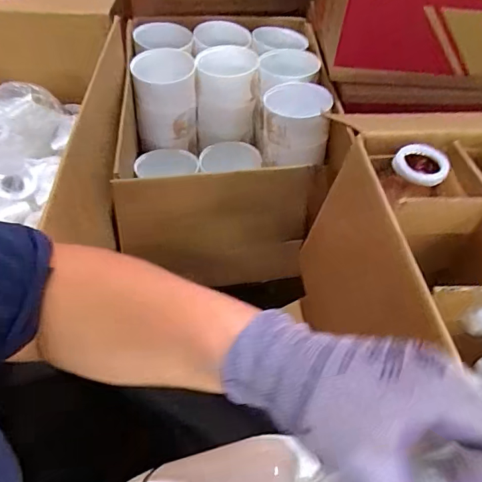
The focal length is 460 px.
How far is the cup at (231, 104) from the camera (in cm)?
107.5
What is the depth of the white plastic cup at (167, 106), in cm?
104.9
